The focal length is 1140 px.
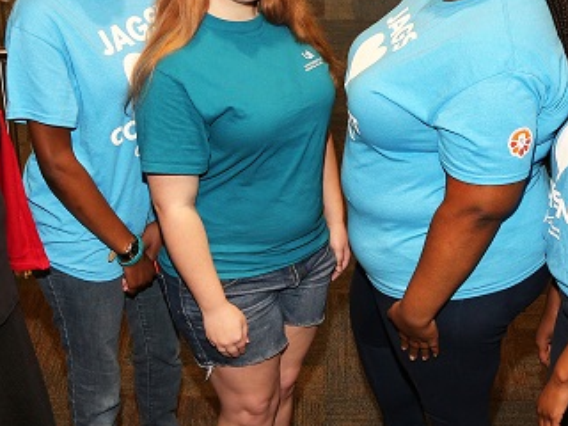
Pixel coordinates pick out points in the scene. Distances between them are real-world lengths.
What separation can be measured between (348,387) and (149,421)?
0.70 meters

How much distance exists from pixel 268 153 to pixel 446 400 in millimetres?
655

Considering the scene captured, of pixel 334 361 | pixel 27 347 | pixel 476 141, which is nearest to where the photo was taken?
pixel 476 141

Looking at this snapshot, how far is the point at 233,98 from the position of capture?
6.95 ft

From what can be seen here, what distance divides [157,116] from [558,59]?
0.74 m

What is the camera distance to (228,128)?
2.15 meters

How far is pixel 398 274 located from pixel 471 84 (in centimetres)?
49

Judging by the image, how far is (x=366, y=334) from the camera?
8.77ft

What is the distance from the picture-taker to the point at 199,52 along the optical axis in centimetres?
212

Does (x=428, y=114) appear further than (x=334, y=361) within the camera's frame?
No

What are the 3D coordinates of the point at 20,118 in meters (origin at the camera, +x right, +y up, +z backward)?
(-0.52, 0.19, -2.28)

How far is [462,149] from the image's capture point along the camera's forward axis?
2.01 metres

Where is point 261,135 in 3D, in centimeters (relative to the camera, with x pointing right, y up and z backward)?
(-4, 15, -217)

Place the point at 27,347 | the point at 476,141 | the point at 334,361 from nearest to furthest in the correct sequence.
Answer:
the point at 476,141 < the point at 27,347 < the point at 334,361

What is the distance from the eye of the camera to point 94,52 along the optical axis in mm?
2304

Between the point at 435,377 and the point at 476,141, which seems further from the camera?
the point at 435,377

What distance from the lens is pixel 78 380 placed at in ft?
8.59

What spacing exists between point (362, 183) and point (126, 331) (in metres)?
1.62

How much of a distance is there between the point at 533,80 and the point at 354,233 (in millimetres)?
558

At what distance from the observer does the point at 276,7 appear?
7.39 ft

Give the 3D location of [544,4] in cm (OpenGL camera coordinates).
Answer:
(49, 39, -210)

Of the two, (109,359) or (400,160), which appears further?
(109,359)

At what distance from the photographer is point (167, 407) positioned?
2.96 metres
